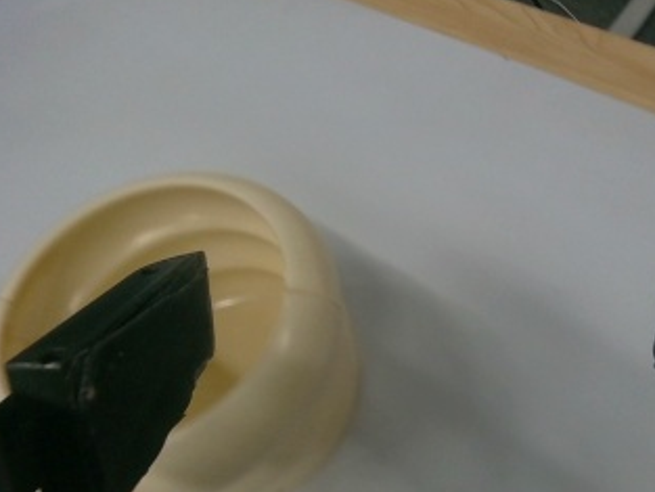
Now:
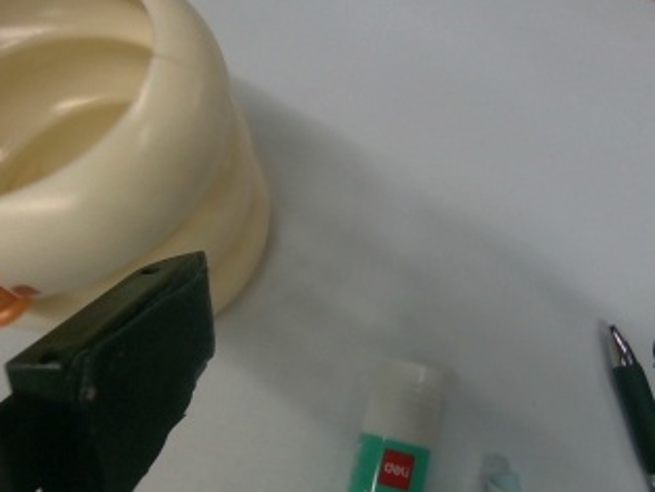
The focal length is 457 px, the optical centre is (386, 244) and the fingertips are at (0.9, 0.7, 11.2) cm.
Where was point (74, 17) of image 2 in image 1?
[198, 218]
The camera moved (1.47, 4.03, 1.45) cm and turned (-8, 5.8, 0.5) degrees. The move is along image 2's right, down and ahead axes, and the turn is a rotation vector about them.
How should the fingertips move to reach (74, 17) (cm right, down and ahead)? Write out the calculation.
In image 1: (198, 218)
Lens distortion: small
Corrected for the turn = (198, 218) rotated by (8, -5.8, -0.5) degrees = (137, 152)
Disparity in y = 152 - 17 = 135 px
Pixels from centre = 152 - 244 = -92 px
Depth = (focal length × move down - pixels from centre × move ahead) / disparity = (457 × 4.03 - (-92) × 1.45) / 135 = (1841.71 - (-133.4)) / 135 = 1975.11 / 135 = 14.6 cm
Right of the camera = (x - centre x) × depth / focal length = (74 - 386) × 14.6 / 457 = -10.0 cm
Down from the camera = (y - centre y) × depth / focal length = (17 - 244) × 14.6 / 457 = -7.3 cm
From the fingertips = (right, down, depth) - fingertips = (-10.0, -7.3, 14.6) - (0.9, 0.7, 11.2) = (-10.9, -8.0, 3.4) cm
Between the fingers? no
